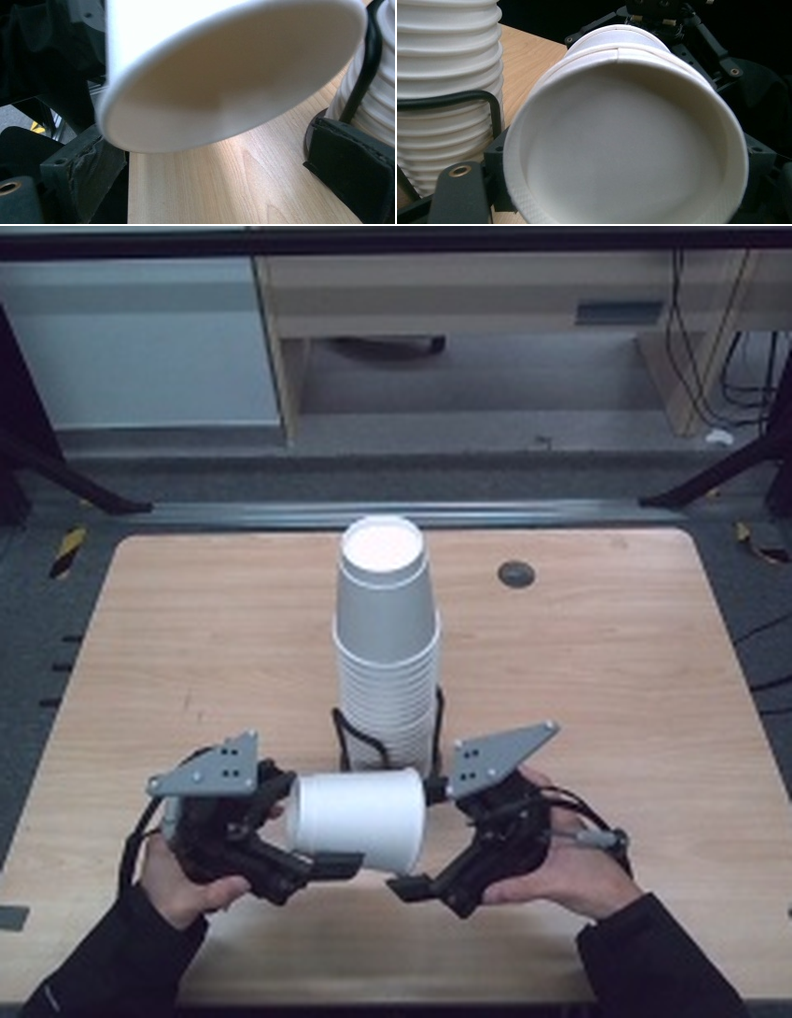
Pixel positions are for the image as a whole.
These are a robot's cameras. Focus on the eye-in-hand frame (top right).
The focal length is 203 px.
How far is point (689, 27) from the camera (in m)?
0.159
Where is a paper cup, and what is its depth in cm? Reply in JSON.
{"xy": [625, 140], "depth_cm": 6.8}
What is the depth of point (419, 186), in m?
0.155
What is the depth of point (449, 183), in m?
0.060
